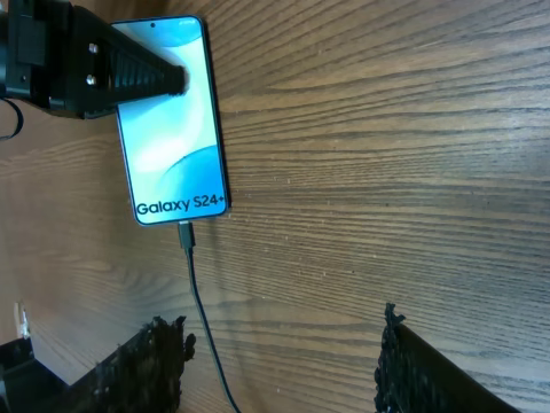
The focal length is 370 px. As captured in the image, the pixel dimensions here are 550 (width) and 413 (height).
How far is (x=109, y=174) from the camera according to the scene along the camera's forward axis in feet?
1.459

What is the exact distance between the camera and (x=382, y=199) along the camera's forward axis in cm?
22.4

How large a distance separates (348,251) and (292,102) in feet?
0.354

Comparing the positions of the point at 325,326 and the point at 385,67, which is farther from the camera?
the point at 325,326

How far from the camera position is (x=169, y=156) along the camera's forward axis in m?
0.299

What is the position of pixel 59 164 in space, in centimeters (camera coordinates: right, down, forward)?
(-31.1, -6.0, 54.2)

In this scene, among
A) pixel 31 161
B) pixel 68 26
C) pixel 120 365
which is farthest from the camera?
pixel 31 161

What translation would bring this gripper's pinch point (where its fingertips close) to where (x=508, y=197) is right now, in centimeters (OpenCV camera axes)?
(11.3, -3.9, 8.5)

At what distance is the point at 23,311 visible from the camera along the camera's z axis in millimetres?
803

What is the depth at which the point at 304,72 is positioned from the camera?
244mm

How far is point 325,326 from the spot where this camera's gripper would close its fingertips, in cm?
18.7

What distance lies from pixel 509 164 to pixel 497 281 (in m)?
0.061

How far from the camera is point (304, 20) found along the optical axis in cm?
23.7

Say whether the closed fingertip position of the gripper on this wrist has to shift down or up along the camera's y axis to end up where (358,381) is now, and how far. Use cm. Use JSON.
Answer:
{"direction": "down", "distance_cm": 8.9}

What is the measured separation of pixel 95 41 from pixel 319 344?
0.266 metres

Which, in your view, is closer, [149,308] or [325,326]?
[325,326]

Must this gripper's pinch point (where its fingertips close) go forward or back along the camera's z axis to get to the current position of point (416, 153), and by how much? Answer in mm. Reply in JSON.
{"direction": "forward", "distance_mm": 111}

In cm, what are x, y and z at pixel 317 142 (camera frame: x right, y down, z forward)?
(2.9, -4.2, 24.7)

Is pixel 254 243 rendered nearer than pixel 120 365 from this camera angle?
No

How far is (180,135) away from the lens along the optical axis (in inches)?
11.72

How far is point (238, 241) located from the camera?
12.41 inches

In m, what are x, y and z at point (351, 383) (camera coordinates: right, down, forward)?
(0.055, 0.127, 0.265)

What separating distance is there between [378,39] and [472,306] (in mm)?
158

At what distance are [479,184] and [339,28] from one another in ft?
0.398

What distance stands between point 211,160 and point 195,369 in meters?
0.234

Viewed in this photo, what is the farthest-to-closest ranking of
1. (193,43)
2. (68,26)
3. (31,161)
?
1. (31,161)
2. (193,43)
3. (68,26)

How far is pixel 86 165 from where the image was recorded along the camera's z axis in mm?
483
